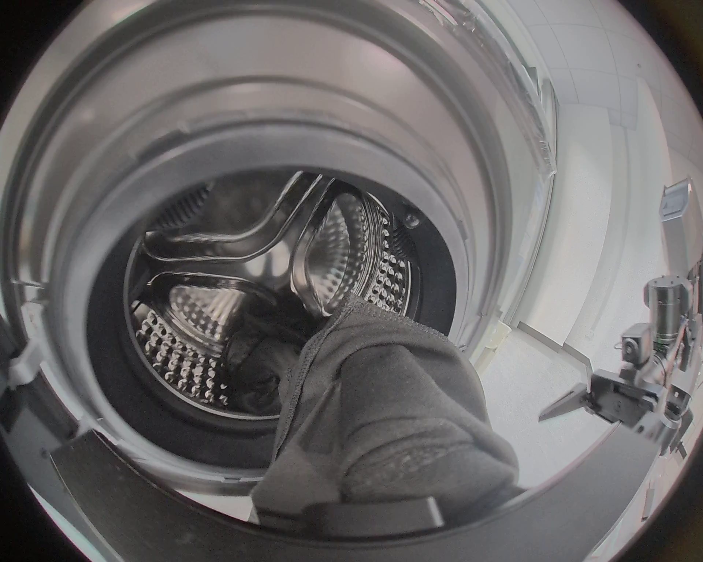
The straight-line distance between the steel drum near [293, 270] and the surface at [400, 364] is 13.4 inches.
The steel drum near [293, 270] has a depth from the camera of 14.8 inches.
In camera coordinates, the surface at [423, 241] has a depth of 5.2 inches.
